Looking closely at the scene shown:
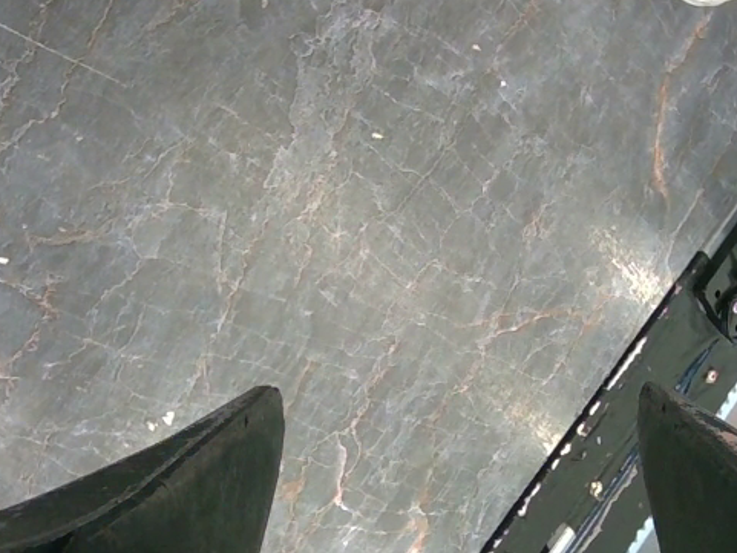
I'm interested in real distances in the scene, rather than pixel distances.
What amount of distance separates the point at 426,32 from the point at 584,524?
0.332m

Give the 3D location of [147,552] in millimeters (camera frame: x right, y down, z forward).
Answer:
(-28, 36, 88)

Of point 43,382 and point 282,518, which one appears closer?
point 43,382

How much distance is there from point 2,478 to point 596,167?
1.110 ft

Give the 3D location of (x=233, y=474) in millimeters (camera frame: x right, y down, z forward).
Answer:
(-23, 35, 119)

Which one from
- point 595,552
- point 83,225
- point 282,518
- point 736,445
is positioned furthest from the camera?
point 595,552

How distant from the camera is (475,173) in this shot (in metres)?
0.356

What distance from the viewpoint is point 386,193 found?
336 millimetres

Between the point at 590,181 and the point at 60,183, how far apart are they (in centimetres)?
27.7

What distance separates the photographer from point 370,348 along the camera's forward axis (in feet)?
1.134

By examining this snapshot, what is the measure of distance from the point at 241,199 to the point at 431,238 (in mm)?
100

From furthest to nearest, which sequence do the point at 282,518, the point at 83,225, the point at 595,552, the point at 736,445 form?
the point at 595,552, the point at 282,518, the point at 83,225, the point at 736,445

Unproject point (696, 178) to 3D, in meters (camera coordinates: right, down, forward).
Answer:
(0.225, -0.068, 0.431)

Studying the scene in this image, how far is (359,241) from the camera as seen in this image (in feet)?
1.097

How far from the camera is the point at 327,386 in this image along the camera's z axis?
33.9cm

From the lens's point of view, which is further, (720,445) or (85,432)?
(85,432)

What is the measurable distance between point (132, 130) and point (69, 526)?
0.763ft

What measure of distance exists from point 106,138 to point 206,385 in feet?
0.369

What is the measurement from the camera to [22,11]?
26.5 cm

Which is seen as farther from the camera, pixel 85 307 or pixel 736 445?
pixel 85 307

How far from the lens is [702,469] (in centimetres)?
9.9

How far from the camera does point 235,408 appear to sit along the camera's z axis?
0.419ft

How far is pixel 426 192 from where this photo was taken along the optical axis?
34.5cm
